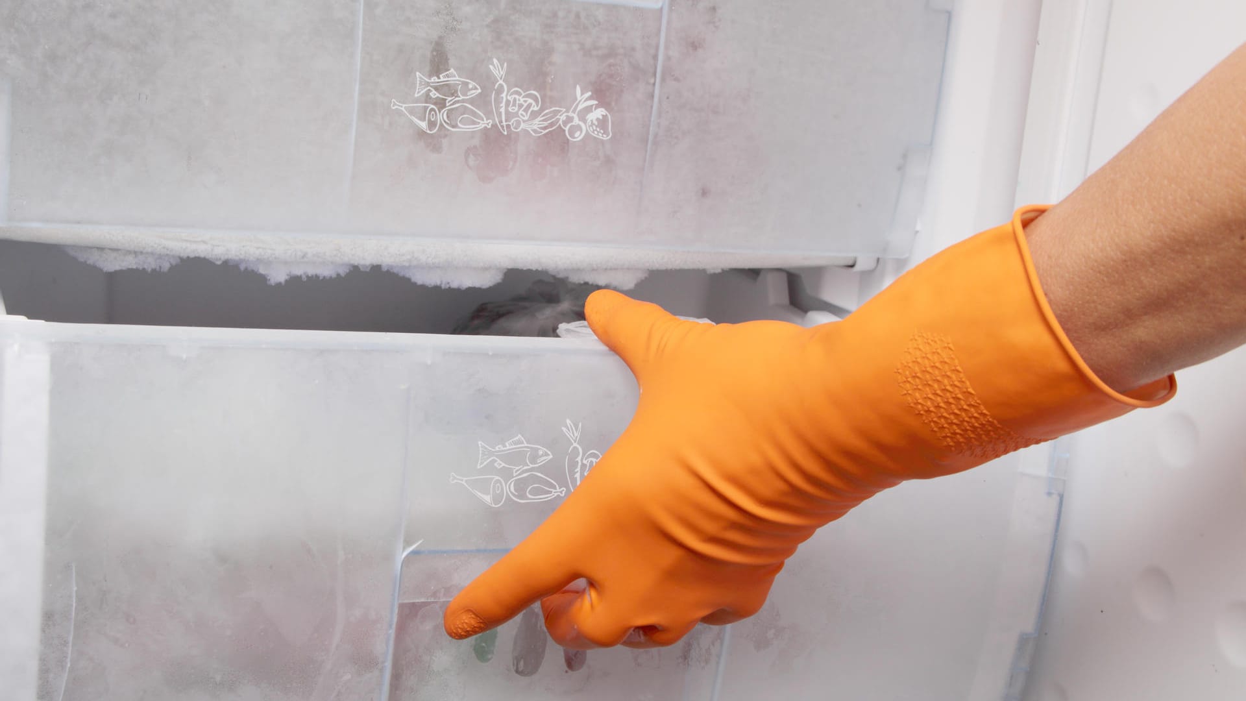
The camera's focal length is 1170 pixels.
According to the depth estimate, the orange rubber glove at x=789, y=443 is 0.445 metres from the camera.
